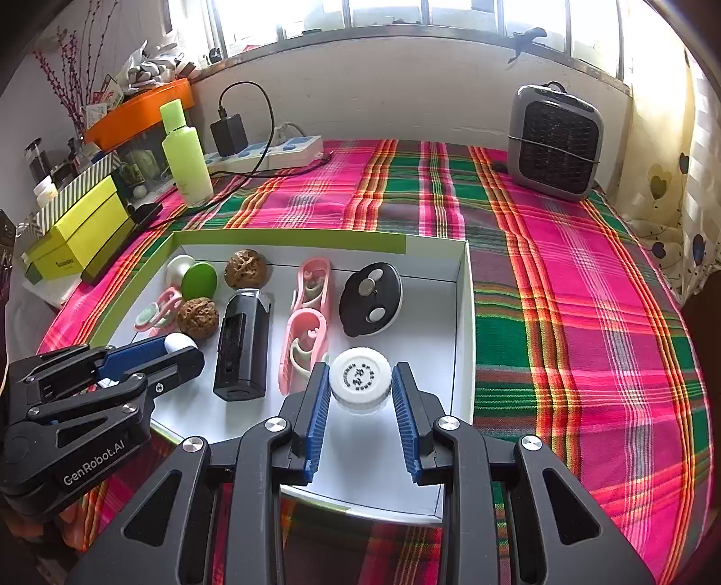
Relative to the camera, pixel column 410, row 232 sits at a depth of two hundred twenty-five millimetres.
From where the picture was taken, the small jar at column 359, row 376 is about one hundred thirteen millimetres away.
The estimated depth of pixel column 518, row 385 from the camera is one hundred twenty-nine millimetres.
